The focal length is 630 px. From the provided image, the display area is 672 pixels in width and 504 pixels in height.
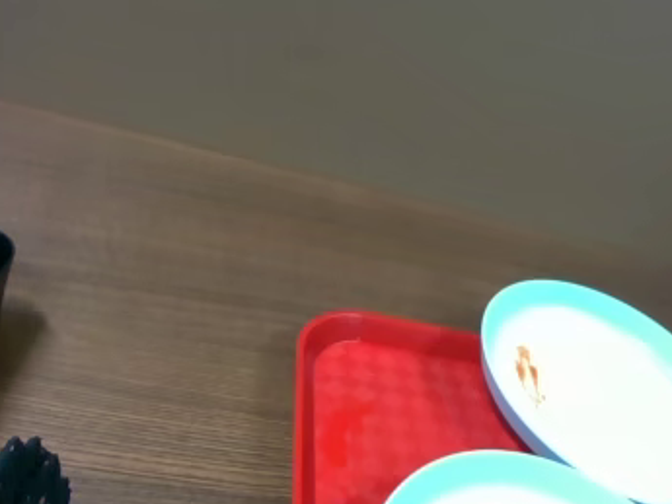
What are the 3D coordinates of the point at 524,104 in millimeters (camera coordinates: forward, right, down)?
(584, 178, -139)

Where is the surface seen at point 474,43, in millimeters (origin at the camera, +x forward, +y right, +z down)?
(555, 123, -185)

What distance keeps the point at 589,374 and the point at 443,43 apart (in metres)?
0.309

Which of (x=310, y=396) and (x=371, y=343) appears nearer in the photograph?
(x=310, y=396)

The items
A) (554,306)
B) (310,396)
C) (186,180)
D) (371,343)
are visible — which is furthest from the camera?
(186,180)

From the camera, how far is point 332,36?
1.807ft

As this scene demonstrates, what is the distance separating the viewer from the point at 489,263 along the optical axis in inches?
21.80

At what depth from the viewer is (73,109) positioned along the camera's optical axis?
0.580 metres

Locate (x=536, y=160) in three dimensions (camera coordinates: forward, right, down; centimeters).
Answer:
(61.3, 19.9, -9.0)

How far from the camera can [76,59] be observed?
55.8cm

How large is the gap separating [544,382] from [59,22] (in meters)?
0.479

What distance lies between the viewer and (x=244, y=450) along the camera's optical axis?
313 mm

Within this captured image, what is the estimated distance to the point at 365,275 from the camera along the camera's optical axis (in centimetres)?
48.3

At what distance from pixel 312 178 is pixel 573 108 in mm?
257

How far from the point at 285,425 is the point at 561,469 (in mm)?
147

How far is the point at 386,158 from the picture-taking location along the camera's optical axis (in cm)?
60.9

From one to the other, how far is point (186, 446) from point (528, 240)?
42.4 centimetres

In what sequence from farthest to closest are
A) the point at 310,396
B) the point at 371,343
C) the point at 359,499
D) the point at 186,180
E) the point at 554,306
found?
the point at 186,180 > the point at 554,306 > the point at 371,343 > the point at 310,396 > the point at 359,499

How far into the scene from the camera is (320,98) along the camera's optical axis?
57.9 cm

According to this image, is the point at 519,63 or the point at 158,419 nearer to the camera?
the point at 158,419

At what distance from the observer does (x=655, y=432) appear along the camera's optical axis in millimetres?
399

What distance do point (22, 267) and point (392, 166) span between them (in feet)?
1.127

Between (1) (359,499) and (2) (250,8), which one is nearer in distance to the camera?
(1) (359,499)
